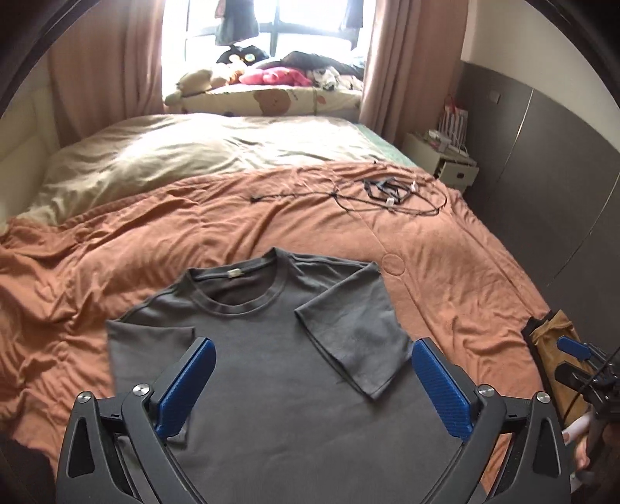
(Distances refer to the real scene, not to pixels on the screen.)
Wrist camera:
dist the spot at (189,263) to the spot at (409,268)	17.7 in.
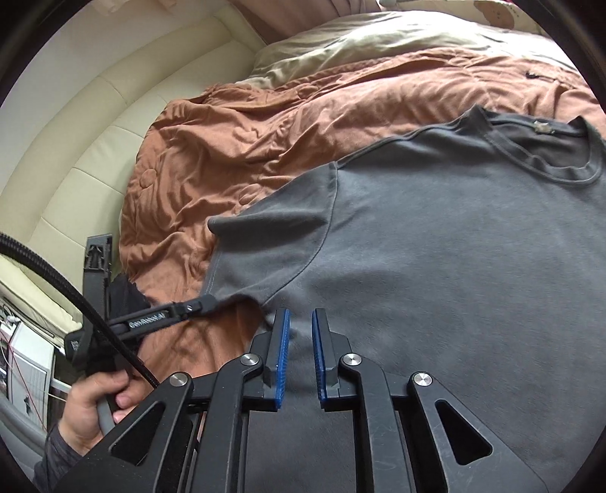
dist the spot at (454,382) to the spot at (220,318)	9.4 in.
